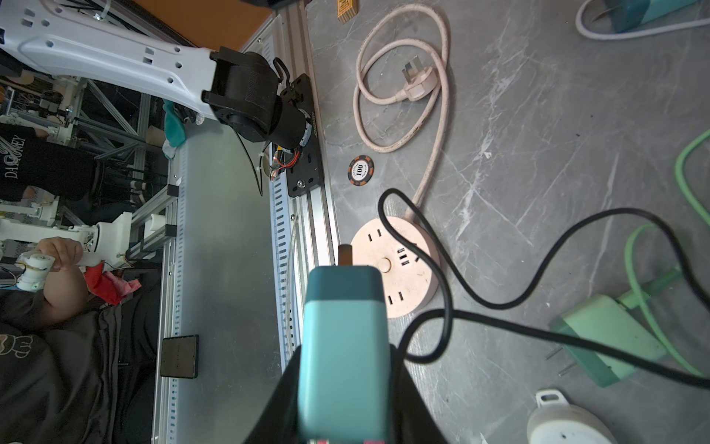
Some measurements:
For this image, is the camera closer to the point at (404, 344) or not, when compared with the teal-blue plug @ (342, 346)? -> no
For this image, is the camera closer to the point at (327, 428) or not, when compared with the point at (393, 60)? -> yes
For this image, is the camera closer to the point at (412, 260) or not, when compared with the point at (257, 312)? -> yes
How far apart, point to point, are the teal-blue plug @ (342, 346) and the point at (327, 428) in inches? -> 0.7
